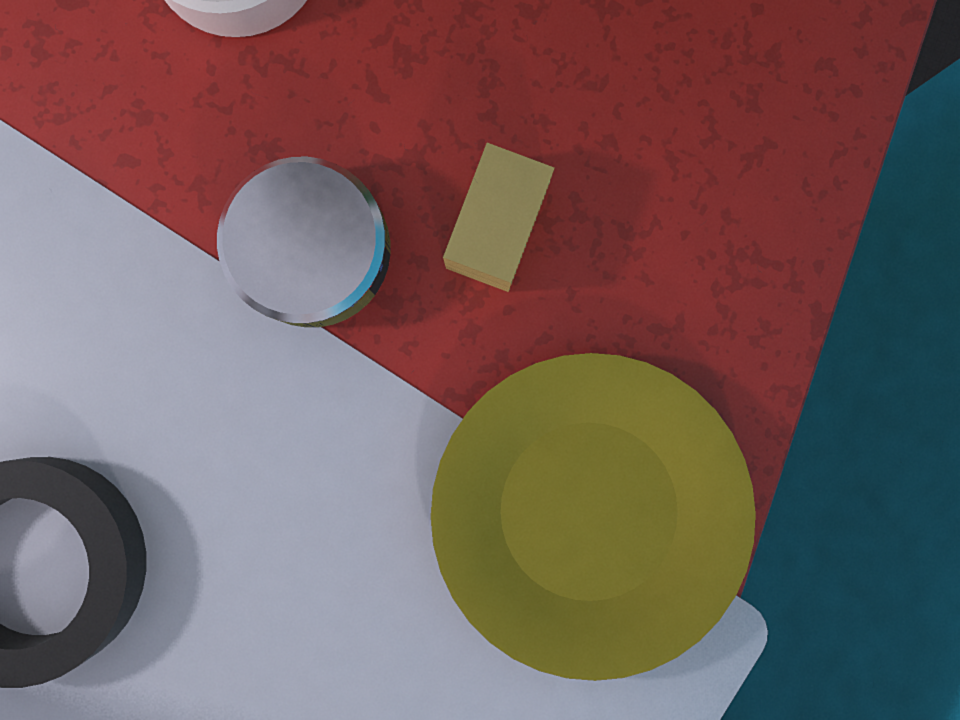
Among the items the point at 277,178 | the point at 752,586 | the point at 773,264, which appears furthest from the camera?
the point at 752,586

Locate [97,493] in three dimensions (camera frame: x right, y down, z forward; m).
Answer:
(-0.195, 0.068, 0.402)

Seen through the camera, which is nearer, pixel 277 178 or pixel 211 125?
pixel 277 178

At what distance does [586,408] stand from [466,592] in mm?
114

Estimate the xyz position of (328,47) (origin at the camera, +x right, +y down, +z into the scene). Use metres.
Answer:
(-0.084, -0.173, 0.436)

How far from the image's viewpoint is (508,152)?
0.397m

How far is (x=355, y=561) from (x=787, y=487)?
642 millimetres

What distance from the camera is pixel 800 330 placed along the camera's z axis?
1.408ft

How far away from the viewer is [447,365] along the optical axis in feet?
1.405

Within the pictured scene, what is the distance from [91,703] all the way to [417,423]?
0.748 feet

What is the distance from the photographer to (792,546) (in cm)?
84.3

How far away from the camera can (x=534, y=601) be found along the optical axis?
0.414 m

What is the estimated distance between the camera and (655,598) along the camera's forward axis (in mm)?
413

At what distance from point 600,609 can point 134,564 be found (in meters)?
0.244

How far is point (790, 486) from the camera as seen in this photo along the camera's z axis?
2.949ft

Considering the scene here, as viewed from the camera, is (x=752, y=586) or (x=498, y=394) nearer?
(x=498, y=394)

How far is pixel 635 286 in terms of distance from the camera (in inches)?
16.94
